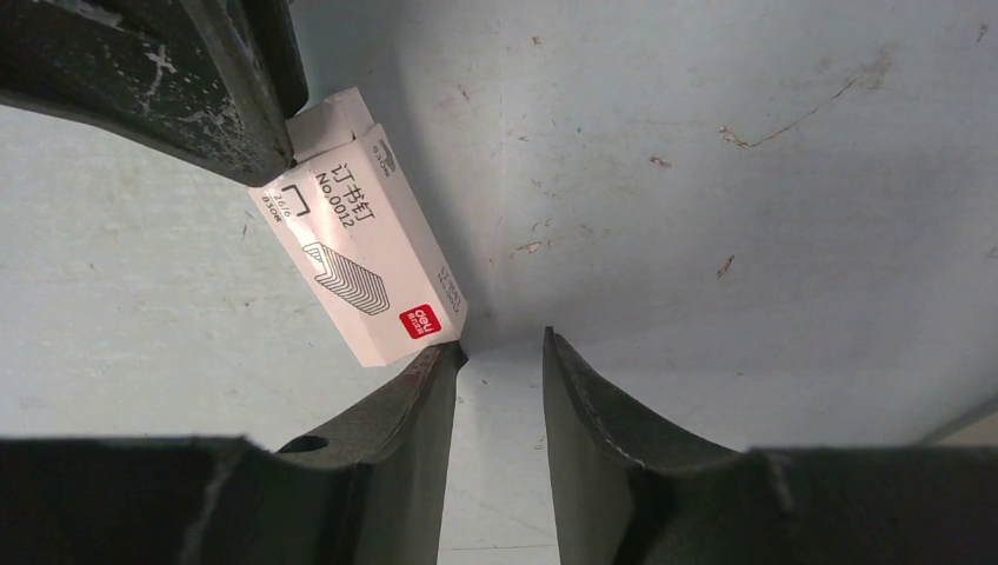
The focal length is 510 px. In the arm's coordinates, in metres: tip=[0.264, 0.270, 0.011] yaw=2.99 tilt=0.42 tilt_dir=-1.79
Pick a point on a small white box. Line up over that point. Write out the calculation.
Small white box: at (341, 211)
Going straight down, the gripper lands at: (497, 337)
Gap right in the picture ≈ -0.034 m
Gap up in the picture ≈ 0.046 m
Picture right, in the arm's axes = (cos(yaw), sin(yaw)) = (cos(2.99), sin(2.99)) = (-0.989, 0.151)
Picture up, in the arm's axes = (-sin(yaw), cos(yaw)) = (-0.151, -0.989)
Move = gap right * picture right + gap up * picture up = -0.034 * (-0.989, 0.151) + 0.046 * (-0.151, -0.989) = (0.027, -0.051) m
New position = tip + move = (0.264, 0.270) + (0.027, -0.051) = (0.291, 0.219) m
Length of the move = sqrt(0.027^2 + (-0.051)^2) = 0.058 m
Lined up before moving (within 0.02 m)? 0.058 >= 0.02, so no
